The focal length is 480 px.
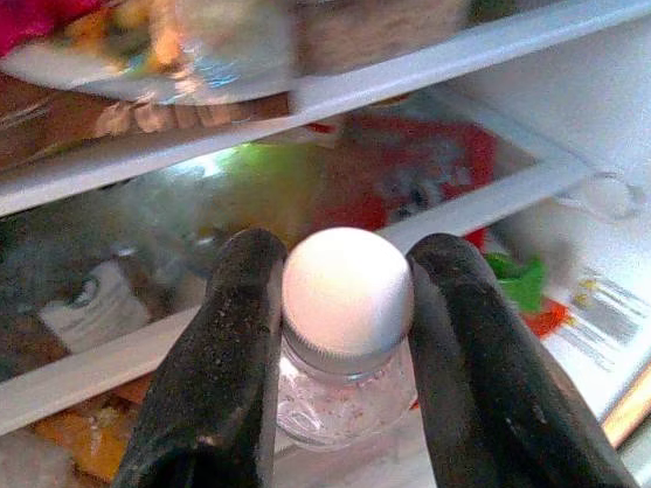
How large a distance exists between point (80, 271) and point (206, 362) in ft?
0.776

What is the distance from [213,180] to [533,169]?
21.7 centimetres

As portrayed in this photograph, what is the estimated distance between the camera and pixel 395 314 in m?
0.089

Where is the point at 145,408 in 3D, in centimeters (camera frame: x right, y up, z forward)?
(-2.3, -2.1, 6.0)

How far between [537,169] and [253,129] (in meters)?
0.229

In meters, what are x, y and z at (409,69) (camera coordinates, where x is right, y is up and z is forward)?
(0.032, 0.067, 0.182)

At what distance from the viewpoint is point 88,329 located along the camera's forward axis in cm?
24.7

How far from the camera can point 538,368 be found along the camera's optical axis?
0.063 m

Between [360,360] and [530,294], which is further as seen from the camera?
[530,294]

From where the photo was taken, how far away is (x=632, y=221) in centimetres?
32.4

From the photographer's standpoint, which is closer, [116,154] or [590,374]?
[116,154]

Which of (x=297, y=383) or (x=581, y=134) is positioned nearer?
(x=297, y=383)

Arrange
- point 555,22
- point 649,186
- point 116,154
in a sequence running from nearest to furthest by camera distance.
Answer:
point 116,154
point 555,22
point 649,186

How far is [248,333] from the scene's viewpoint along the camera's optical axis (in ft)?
0.218

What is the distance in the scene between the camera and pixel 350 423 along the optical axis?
104 millimetres

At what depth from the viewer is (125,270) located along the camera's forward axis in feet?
0.909

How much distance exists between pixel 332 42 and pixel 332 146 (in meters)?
0.190

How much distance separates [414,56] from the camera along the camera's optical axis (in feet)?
0.626

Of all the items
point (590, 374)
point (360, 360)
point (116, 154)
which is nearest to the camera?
point (360, 360)

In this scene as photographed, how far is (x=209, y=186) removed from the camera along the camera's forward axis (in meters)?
0.334

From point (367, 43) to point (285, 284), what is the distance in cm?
12.2

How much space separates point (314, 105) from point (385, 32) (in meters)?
0.045

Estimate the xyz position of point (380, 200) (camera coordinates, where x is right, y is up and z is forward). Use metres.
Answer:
(0.038, 0.031, 0.335)
